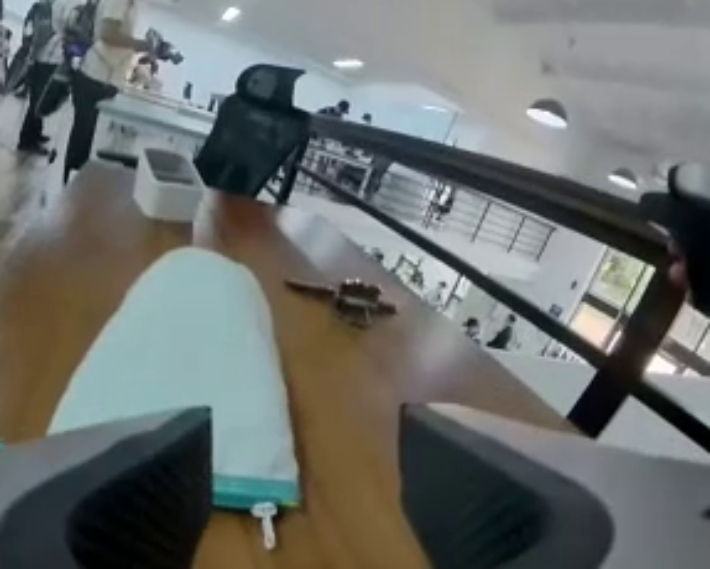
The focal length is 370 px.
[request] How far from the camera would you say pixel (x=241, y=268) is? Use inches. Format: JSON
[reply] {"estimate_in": 11.6}
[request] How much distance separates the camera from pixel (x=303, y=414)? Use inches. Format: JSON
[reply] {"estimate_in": 11.4}
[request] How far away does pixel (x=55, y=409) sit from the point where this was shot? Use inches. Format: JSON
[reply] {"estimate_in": 7.1}
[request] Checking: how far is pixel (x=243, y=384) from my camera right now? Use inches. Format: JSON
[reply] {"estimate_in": 8.9}
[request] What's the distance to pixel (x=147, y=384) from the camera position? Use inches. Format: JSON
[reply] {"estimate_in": 7.8}
